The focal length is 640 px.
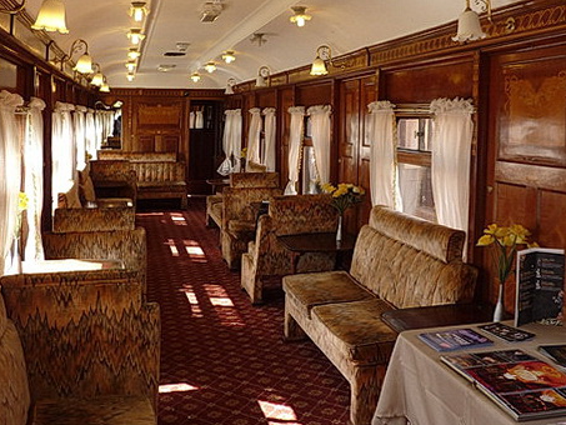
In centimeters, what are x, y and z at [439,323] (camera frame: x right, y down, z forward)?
(81, 58, 337)

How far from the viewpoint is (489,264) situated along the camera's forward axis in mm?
4671

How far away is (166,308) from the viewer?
6.10 metres

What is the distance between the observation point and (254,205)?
8.12 m

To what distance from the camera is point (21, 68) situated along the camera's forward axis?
224 inches

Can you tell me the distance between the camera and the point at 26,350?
3102 millimetres

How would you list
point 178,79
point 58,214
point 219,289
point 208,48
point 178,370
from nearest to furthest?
point 178,370, point 58,214, point 219,289, point 208,48, point 178,79

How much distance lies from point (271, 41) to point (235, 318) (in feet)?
13.2

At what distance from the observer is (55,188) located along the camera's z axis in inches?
286

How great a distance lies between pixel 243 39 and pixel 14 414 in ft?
20.1

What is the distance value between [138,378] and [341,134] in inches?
201

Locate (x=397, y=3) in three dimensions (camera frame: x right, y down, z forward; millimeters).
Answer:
(910, -1658, 4993)

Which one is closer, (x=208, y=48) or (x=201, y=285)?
(x=201, y=285)

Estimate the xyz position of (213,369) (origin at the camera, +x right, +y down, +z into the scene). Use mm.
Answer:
(-506, 1129, 4617)

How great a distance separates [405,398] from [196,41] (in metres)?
7.36

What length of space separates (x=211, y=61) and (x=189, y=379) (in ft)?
24.9

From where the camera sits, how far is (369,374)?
12.3 feet

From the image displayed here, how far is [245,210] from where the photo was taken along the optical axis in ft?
26.6

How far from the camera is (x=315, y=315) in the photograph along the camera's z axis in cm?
444

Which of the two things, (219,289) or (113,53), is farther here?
(113,53)

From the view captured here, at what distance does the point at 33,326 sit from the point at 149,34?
611 centimetres

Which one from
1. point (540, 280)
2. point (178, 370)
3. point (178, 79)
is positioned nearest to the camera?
point (540, 280)

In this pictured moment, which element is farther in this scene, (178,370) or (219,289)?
(219,289)
